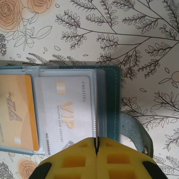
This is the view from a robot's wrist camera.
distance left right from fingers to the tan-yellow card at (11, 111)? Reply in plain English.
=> About 0.091 m to the left.
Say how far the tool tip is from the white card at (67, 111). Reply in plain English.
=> 0.052 m, roughly.
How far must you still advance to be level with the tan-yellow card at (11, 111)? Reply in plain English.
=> Something like 0.064 m.
